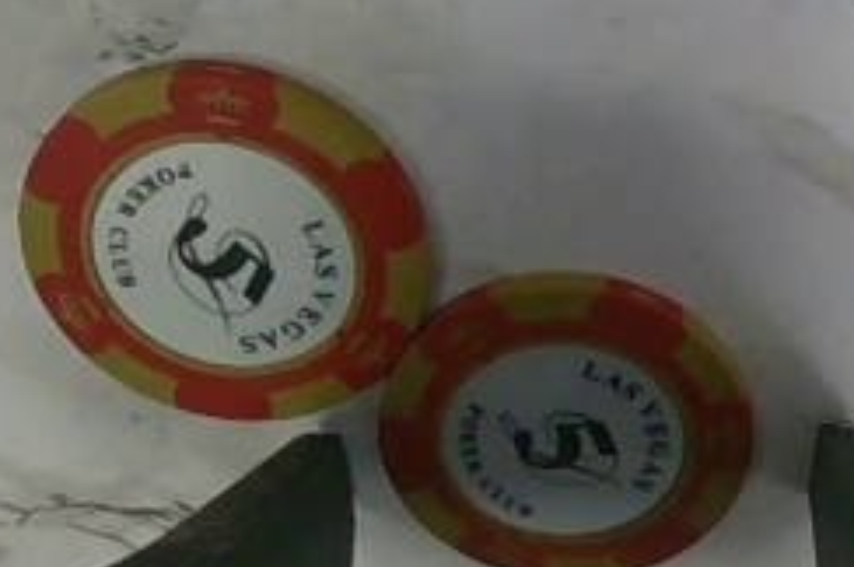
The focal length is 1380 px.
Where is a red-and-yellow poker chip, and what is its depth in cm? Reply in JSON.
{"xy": [225, 243], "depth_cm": 13.6}
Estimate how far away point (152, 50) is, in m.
0.127
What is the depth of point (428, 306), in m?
0.142
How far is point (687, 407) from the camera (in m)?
0.145
